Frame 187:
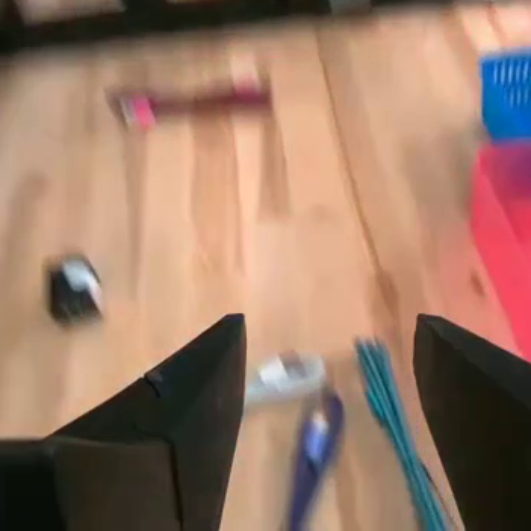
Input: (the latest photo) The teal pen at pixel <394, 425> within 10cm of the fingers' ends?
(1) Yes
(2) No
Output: (2) No
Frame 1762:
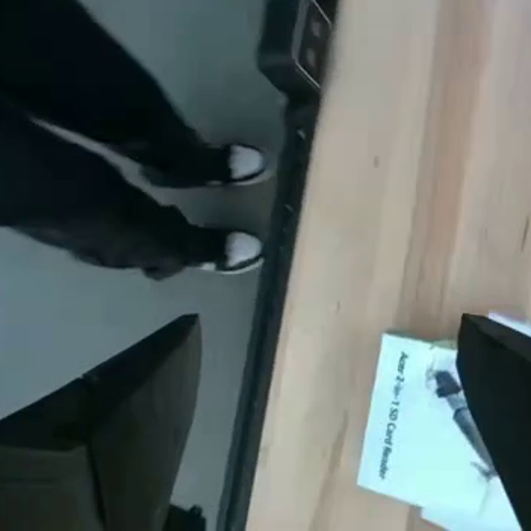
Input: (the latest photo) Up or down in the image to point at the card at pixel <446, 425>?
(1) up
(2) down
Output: (2) down
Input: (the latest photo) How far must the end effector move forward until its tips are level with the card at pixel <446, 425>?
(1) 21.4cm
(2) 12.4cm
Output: (2) 12.4cm
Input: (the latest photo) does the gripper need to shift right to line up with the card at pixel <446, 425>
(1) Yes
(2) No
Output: (1) Yes
